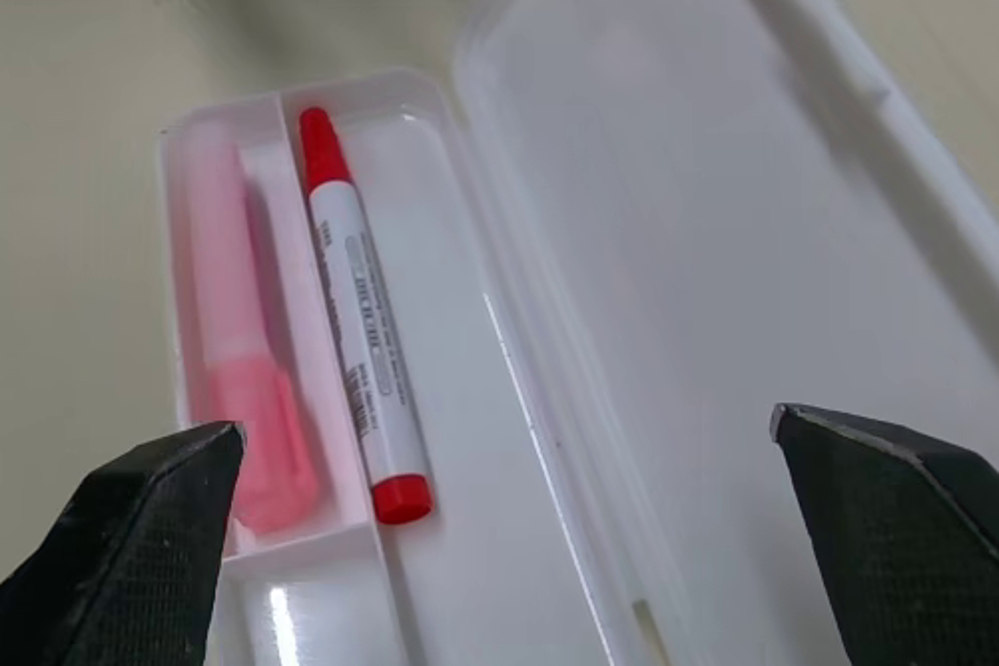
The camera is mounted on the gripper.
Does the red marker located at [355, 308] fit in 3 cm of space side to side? yep
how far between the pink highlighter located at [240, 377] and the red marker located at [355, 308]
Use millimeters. roughly 36 mm
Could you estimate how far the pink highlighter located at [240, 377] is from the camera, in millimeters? roughly 193 mm
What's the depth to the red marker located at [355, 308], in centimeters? roughly 20.9 cm
